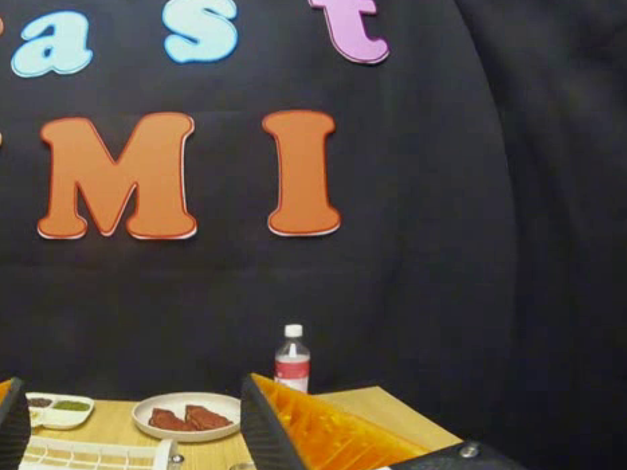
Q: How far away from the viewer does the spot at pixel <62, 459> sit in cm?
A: 46.6
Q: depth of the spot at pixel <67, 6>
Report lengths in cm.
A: 92.2
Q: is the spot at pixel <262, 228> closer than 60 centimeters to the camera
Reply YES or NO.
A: NO.
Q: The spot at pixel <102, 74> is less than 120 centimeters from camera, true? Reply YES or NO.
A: YES.
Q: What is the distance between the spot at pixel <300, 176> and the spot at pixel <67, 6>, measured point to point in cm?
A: 84.0
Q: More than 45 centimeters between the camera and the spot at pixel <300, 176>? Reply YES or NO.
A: YES.
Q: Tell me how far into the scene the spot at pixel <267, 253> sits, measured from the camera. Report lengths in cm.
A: 95.1
